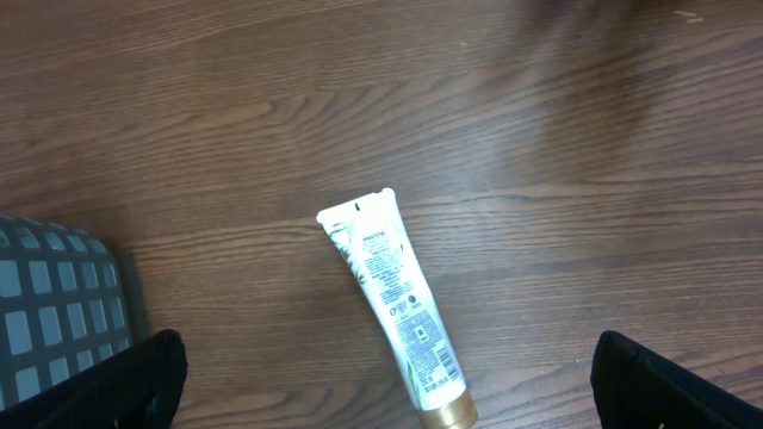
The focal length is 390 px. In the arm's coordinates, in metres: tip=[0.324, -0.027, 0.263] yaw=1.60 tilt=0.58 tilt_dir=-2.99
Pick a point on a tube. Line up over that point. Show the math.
Tube: pixel (361, 224)
Spot straight below the gripper: (404, 288)
Error right in the image ≈ -0.038 m
Error up in the image ≈ 0.055 m
Image right, in the arm's axes = (cos(yaw), sin(yaw)) = (cos(1.60), sin(1.60)) = (-0.029, 1.000)
Image up, in the arm's axes = (-sin(yaw), cos(yaw)) = (-1.000, -0.029)
Move = error right × image right + error up × image up = -0.038 × (-0.029, 1.000) + 0.055 × (-1.000, -0.029) = (-0.054, -0.040) m
New position = tip + move = (0.324, -0.027) + (-0.054, -0.040) = (0.270, -0.067) m
Distance to move = √((-0.054)² + (-0.040)²) = 0.067 m
Lined up already (within 0.02 m)? 0.067 ≥ 0.02, so no
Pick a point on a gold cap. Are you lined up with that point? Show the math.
Gold cap: pixel (461, 409)
Spot straight below the gripper: (404, 288)
Error right in the image ≈ 0.048 m
Error up in the image ≈ -0.096 m
Image right, in the arm's axes = (cos(yaw), sin(yaw)) = (cos(1.60), sin(1.60)) = (-0.029, 1.000)
Image up, in the arm's axes = (-sin(yaw), cos(yaw)) = (-1.000, -0.029)
Move = error right × image right + error up × image up = 0.048 × (-0.029, 1.000) + (-0.096) × (-1.000, -0.029) = (0.095, 0.051) m
New position = tip + move = (0.324, -0.027) + (0.095, 0.051) = (0.419, 0.024) m
Distance to move = √(0.095² + 0.051²) = 0.108 m
Lined up (within 0.02 m)? 0.108 ≥ 0.02, so no
